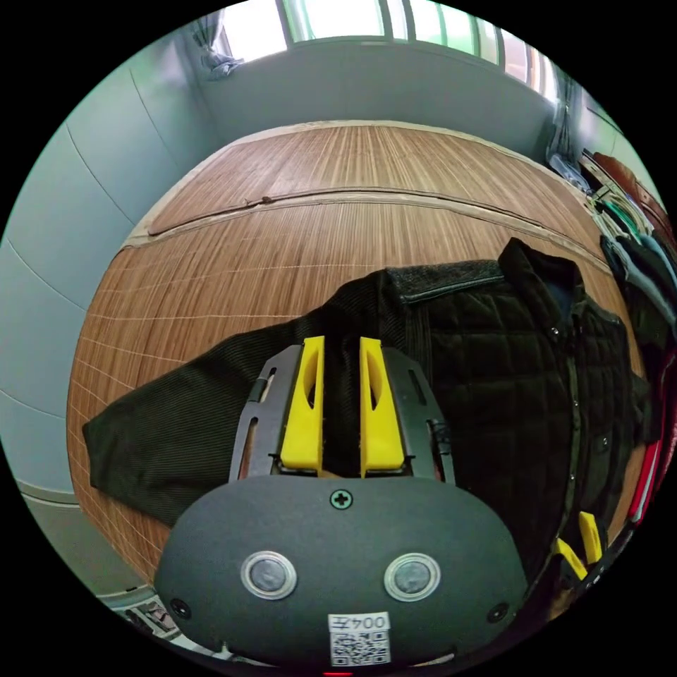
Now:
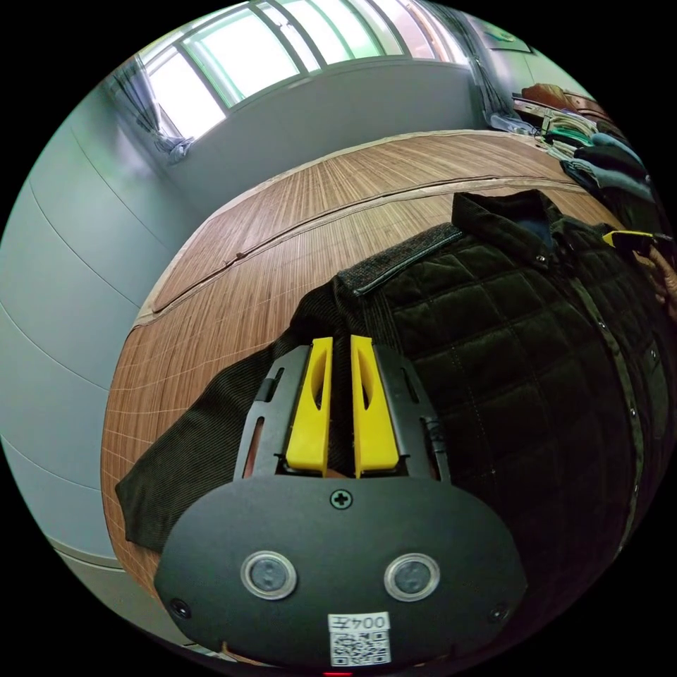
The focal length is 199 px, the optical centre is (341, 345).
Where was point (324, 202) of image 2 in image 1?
[374, 175]
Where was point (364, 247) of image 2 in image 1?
[411, 248]
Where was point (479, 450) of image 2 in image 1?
[461, 470]
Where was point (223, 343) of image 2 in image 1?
[234, 300]
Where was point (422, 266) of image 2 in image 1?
[466, 297]
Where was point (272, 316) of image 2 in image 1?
[299, 287]
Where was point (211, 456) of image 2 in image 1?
[210, 424]
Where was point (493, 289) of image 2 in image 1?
[511, 344]
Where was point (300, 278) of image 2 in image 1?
[338, 255]
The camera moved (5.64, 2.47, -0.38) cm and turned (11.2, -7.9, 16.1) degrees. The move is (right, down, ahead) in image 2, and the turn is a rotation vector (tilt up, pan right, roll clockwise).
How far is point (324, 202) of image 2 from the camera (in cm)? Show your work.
Same point in image 1: (374, 175)
Lens distortion: too large to triangulate
Estimated depth ≈ 34.5 cm
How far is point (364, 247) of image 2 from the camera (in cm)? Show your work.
Same point in image 1: (411, 248)
Lens distortion: too large to triangulate
Estimated depth ≈ 22.9 cm
